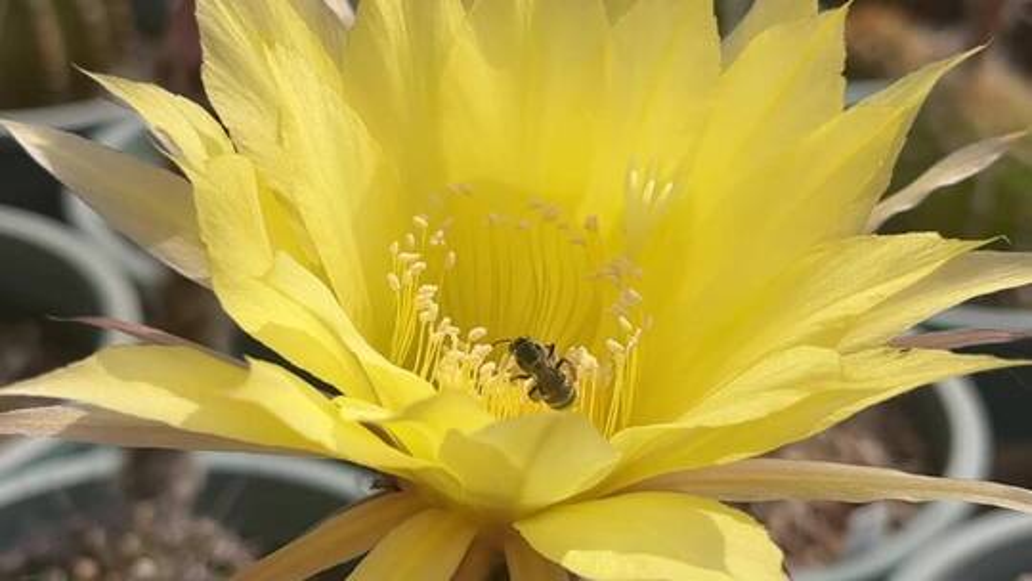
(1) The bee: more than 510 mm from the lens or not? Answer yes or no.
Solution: No.
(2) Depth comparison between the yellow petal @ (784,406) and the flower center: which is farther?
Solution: The flower center.
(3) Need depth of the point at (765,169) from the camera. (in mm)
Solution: About 302 mm.
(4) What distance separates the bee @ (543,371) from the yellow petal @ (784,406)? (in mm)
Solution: About 46 mm.
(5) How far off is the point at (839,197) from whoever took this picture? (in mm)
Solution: About 297 mm.
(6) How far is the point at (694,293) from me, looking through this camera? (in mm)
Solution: About 311 mm.
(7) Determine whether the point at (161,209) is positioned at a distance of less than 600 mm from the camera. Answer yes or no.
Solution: Yes.
